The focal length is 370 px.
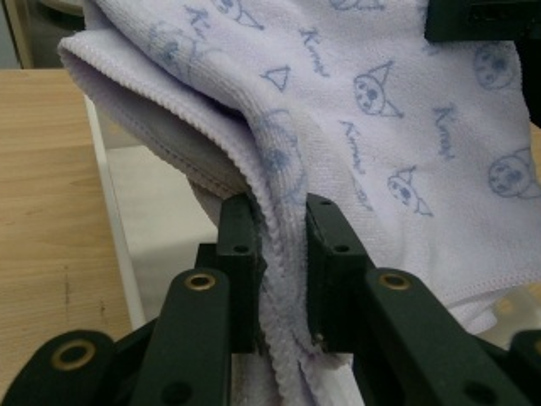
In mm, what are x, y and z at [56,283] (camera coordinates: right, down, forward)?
(-143, 54, 233)

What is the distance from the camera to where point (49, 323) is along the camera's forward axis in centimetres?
21.5

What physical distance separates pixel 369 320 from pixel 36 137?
0.346 metres

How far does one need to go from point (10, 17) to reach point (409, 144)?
4.434 feet

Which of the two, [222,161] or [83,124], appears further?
[83,124]

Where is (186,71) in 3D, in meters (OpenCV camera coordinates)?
(-0.022, -0.035, 0.096)

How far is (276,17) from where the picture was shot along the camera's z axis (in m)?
0.168

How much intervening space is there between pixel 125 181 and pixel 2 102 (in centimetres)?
16.2

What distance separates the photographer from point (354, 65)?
18.0 cm

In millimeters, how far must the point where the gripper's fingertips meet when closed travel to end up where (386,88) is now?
107

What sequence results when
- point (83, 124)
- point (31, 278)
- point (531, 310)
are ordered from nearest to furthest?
point (31, 278)
point (531, 310)
point (83, 124)

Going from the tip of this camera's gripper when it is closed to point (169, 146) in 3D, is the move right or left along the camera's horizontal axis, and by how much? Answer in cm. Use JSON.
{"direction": "left", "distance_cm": 3.1}

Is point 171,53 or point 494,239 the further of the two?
point 494,239

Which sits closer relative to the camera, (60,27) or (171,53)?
(171,53)

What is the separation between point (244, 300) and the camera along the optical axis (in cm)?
7.9

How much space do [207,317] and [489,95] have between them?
18.6 cm

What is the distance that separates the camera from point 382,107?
18.0cm

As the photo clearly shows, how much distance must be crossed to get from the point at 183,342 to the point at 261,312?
38mm

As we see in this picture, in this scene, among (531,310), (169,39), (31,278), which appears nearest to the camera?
(169,39)

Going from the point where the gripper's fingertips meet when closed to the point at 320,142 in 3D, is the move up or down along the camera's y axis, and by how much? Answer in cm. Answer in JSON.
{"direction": "up", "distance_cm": 2.9}

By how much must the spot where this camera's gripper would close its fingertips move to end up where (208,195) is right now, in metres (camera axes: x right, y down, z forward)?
(-0.022, -0.010, 0.016)

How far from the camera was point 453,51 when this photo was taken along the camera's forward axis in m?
0.182

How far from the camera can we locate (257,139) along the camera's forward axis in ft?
0.317

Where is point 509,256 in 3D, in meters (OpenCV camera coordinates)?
(0.111, 0.025, 0.181)

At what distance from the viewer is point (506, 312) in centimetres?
30.5

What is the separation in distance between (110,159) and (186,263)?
0.409 feet

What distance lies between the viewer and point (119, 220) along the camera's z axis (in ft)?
0.598
